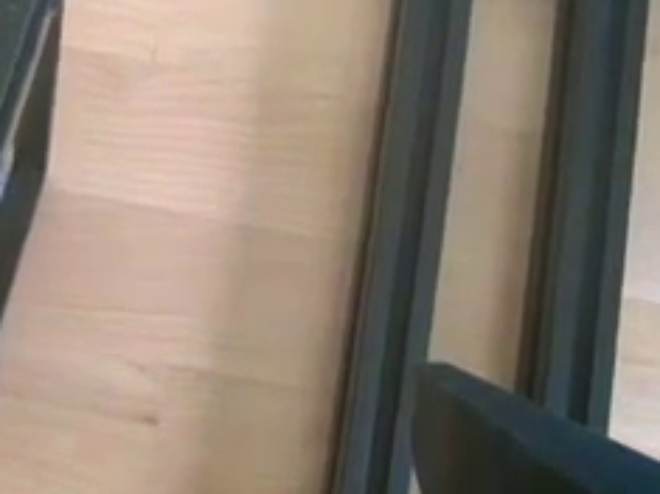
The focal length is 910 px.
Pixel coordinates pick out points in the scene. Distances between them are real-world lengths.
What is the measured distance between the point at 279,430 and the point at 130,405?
47mm

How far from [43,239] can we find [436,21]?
14.8cm

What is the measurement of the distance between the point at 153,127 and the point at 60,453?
0.11 meters

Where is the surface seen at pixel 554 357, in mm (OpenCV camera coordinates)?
(67, 35, 307)

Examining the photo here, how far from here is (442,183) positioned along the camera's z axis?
306 mm

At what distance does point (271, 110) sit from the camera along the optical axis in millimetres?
308

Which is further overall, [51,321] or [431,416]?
[51,321]

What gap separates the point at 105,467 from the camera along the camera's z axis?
0.28 m

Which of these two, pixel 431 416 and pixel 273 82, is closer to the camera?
pixel 431 416

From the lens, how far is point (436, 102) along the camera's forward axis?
31.3 cm

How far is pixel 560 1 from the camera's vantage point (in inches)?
13.28

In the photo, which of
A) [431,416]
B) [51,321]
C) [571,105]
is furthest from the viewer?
[571,105]

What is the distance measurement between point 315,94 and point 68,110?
82 millimetres

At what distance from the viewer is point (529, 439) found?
91 millimetres

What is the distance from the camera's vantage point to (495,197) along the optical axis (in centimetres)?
32.0

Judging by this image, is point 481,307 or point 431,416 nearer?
point 431,416

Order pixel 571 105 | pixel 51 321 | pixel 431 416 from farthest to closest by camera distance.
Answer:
pixel 571 105 → pixel 51 321 → pixel 431 416

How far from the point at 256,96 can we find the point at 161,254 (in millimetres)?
62

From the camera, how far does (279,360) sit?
0.966 ft

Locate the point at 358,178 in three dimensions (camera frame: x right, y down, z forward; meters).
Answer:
(0.008, -0.022, 0.311)

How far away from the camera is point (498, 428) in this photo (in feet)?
0.31

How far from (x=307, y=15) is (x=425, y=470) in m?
0.23

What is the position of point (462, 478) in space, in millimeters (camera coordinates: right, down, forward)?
(13, 25, 103)
